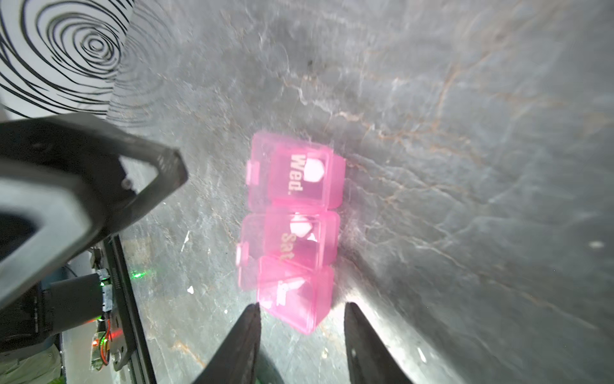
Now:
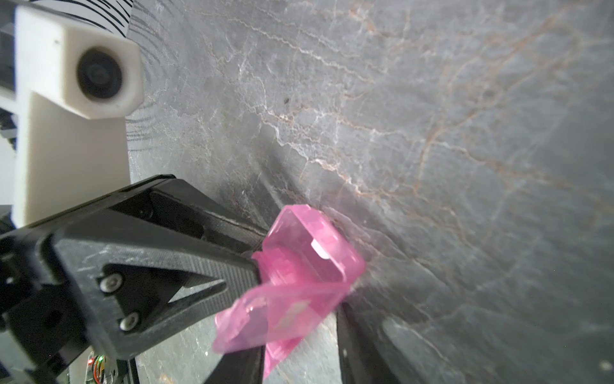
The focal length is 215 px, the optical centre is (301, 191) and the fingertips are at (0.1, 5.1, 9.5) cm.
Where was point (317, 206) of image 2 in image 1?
[341, 154]
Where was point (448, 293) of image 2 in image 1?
[464, 210]
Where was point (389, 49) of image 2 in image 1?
[410, 7]
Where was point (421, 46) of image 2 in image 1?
[439, 3]
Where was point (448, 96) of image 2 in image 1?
[464, 43]
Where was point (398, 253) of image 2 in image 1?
[419, 184]
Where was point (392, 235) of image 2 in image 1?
[414, 169]
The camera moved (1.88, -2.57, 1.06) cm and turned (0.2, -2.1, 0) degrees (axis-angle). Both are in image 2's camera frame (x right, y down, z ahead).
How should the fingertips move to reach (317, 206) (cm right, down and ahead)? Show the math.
In image 1: (341, 154)
Lens distortion: small, but non-square pixels can throw off triangulation
Estimated depth ≈ 10.9 cm
Right of the camera = (x - centre x) * depth / focal length = (317 - 301) * 10.9 / 215 = 0.8 cm
Down from the camera = (y - centre y) * depth / focal length = (206 - 191) * 10.9 / 215 = 0.8 cm
Offset = (right, down, depth) - fingertips = (0.8, 0.8, 10.9) - (0.1, 5.1, 9.5) = (0.7, -4.3, 1.4) cm
Between the fingers? no
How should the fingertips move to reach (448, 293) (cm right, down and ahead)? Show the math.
In image 1: (464, 210)
Lens distortion: small
Without the rotation = (464, 210) rotated by (-0.2, 2.1, 0) degrees = (477, 211)
Parallax in y = 211 - 293 = -82 px
Pixels from centre = 211 - 191 = 20 px
Depth = (focal length * move down - pixels from centre * move ahead) / parallax = (215 * (-2.57) - 20 * 1.06) / (-82) = (-552.55 - 21.2) / (-82) = -573.75 / (-82) = 7.0 cm
Right of the camera ≈ 4.8 cm
Down from the camera ≈ 3.1 cm
Offset = (right, down, depth) - fingertips = (4.8, 3.1, 7.0) - (0.1, 5.1, 9.5) = (4.7, -2.0, -2.5) cm
Between the fingers? no
